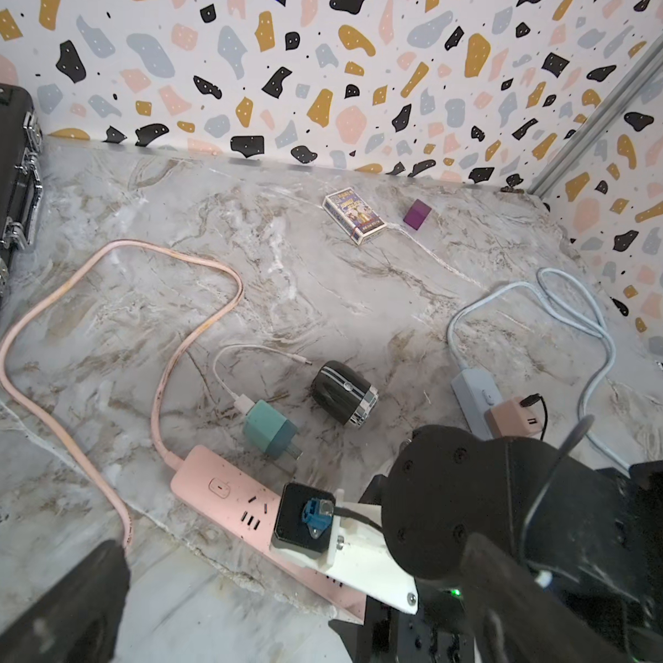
Query: Select the object closer to the gripper's fingertips: the electric shaver or the pink power strip seen at (223,488).
A) the pink power strip
B) the electric shaver
Result: A
Query: Given the teal charger plug and the white power strip seen at (474,390), which one is closer to the end-effector's fingertips?
A) the teal charger plug
B) the white power strip
Result: A
